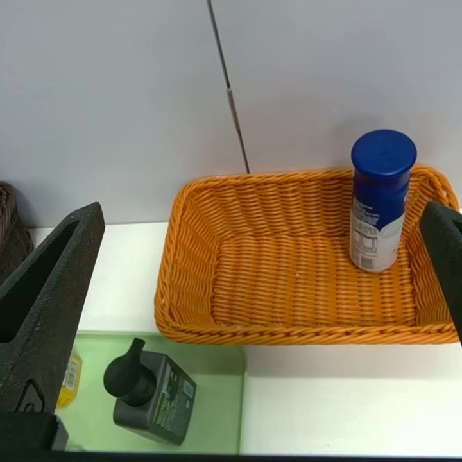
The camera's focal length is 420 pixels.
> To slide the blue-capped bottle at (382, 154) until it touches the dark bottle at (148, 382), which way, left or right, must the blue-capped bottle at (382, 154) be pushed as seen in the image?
left
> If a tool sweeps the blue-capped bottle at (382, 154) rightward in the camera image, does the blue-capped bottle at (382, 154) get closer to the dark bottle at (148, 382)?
no
